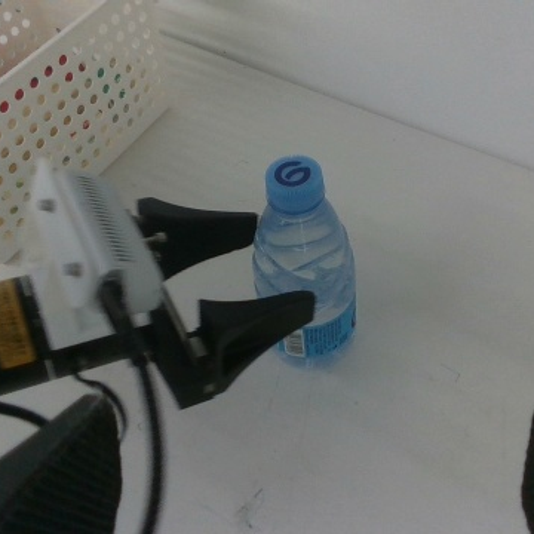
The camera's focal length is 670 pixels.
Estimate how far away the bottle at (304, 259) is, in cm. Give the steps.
Real size ≈ 6.1 cm
Edge pixels: (252, 259), (353, 259)
Apparent size = 353 − 252 = 101 px
Distance = focal length × real size ÷ apparent size = 670 × 6.1 ÷ 101 = 40.5 cm
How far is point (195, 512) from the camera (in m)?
0.411
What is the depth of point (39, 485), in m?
0.087
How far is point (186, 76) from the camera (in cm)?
70.5
